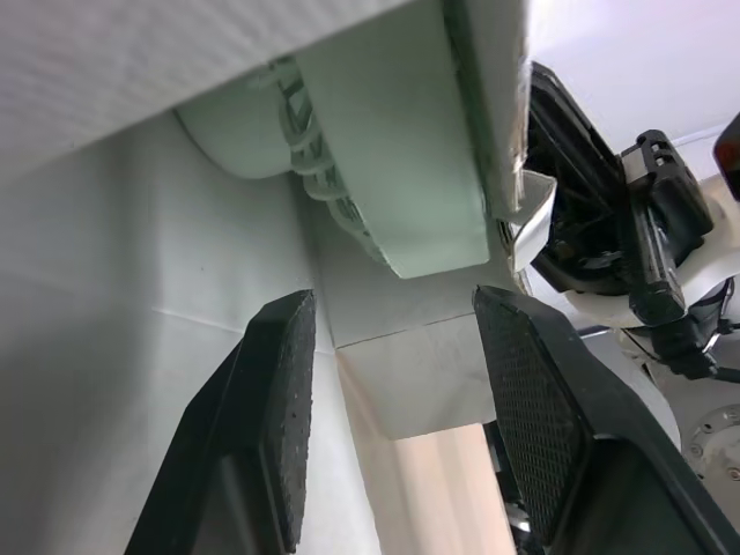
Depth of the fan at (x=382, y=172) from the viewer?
76 millimeters.
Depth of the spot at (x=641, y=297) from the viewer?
130 millimeters.
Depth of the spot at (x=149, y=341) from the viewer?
91 millimeters.
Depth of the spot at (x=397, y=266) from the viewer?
97 millimeters.
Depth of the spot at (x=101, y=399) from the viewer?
77 millimeters.
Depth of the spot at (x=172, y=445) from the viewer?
64 millimeters.
